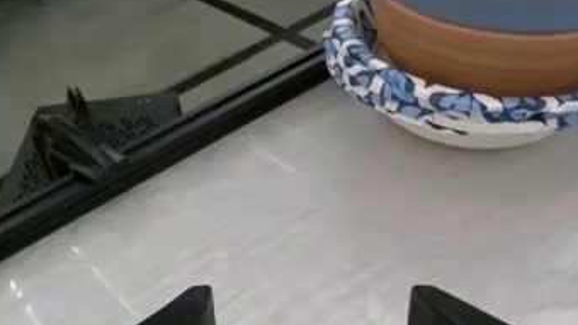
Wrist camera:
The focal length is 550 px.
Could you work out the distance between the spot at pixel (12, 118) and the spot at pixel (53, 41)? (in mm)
approximately 491 mm

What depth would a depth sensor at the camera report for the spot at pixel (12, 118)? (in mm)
approximately 1615 mm

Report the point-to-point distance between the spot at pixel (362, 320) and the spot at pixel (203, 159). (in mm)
approximately 162 mm

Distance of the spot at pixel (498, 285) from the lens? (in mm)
approximately 280 mm

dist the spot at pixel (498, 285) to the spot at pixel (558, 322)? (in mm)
approximately 32 mm

